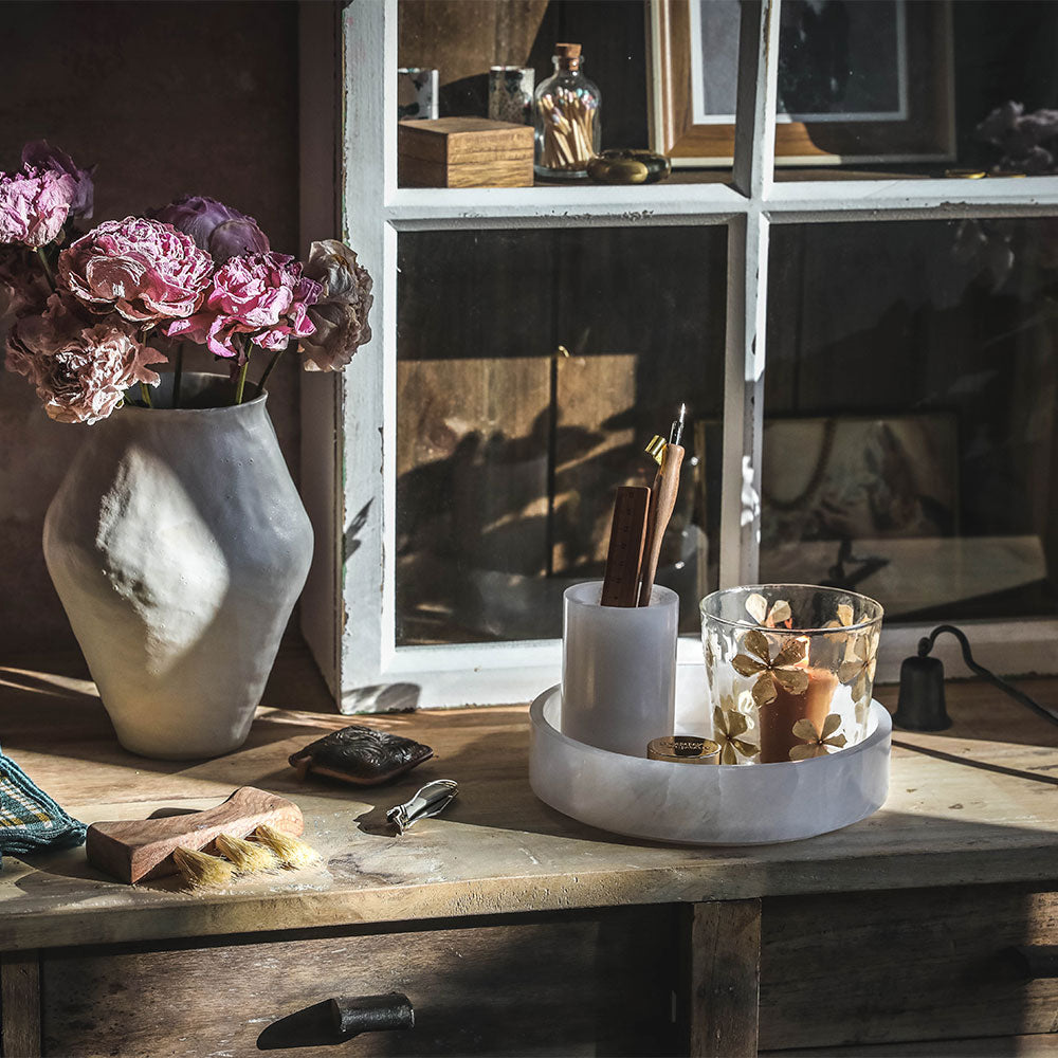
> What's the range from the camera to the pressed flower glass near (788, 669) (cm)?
The camera is 153.7 centimeters from the pressed flower glass near (788, 669).
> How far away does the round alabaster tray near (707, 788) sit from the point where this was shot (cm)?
Close to 146.2 centimeters.
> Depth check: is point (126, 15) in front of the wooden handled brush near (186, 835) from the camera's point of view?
No
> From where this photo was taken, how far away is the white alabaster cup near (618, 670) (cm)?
About 154.7 centimeters.
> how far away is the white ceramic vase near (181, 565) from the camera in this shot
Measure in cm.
Approximately 154.7 centimeters.
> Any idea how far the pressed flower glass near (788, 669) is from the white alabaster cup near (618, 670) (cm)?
Looks like 12.1 centimeters.
